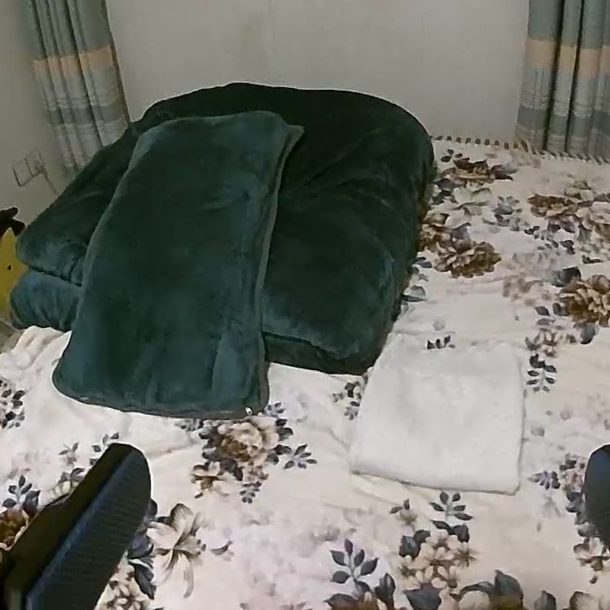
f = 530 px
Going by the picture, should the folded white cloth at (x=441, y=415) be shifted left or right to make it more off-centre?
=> Right
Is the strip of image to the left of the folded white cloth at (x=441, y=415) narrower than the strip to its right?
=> No
